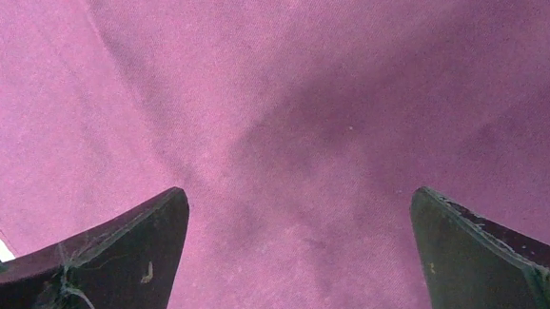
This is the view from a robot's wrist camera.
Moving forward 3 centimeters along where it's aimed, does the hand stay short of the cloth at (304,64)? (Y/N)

Y

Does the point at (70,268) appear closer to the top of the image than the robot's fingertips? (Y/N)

N

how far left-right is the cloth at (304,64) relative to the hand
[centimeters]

right: 0.2 centimeters

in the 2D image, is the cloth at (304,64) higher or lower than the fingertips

higher

